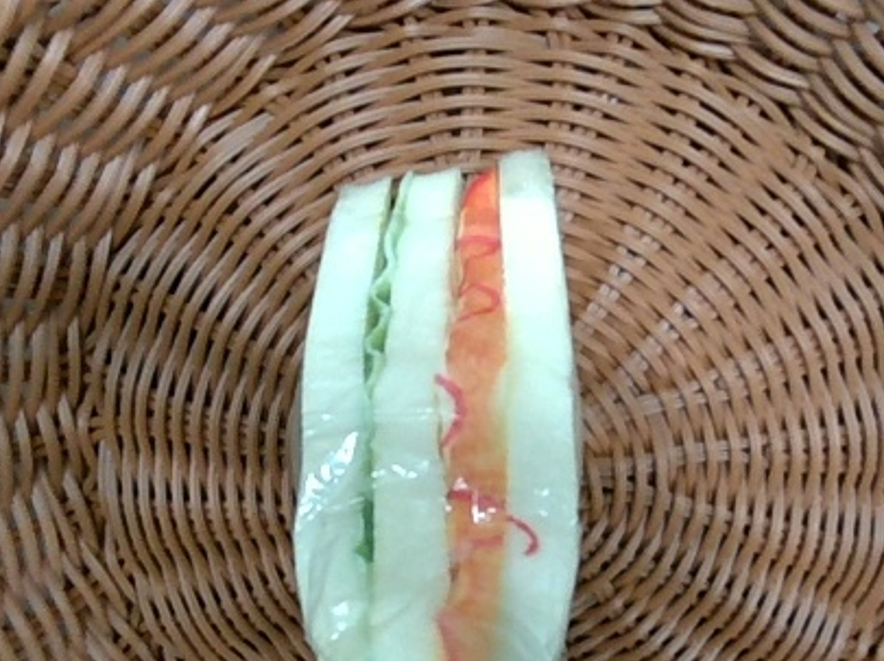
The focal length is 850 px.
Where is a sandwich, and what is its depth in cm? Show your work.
Pixel: (442, 539)
Edge pixels: (295, 541), (579, 541)
Size in the image = 579 - 295 = 284 px
Real size ≈ 4.4 cm
Depth = focal length × real size / size in the image = 850 × 4.4 / 284 = 13.2 cm
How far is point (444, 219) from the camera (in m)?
0.157
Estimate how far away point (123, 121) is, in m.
0.189
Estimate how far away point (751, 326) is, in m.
0.205
